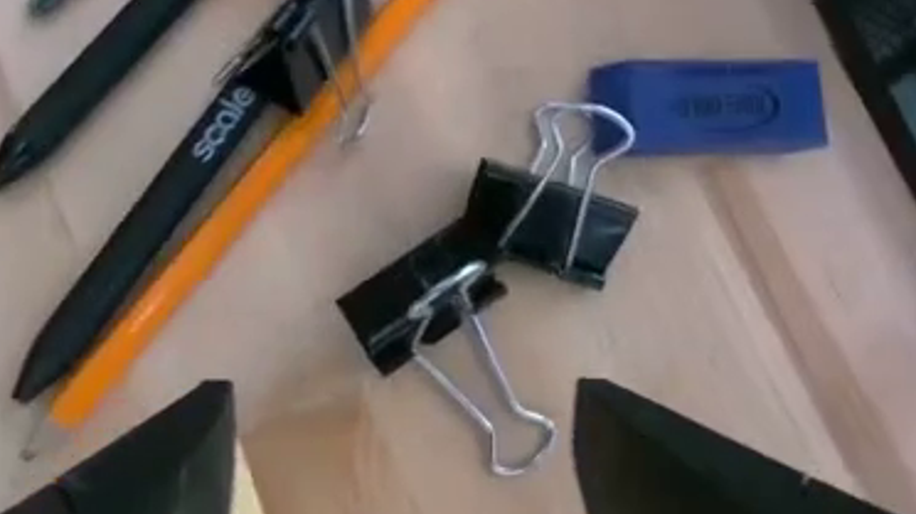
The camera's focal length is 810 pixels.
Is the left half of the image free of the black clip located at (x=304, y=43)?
no
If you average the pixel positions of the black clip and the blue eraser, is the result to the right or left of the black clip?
right
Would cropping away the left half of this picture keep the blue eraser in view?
yes
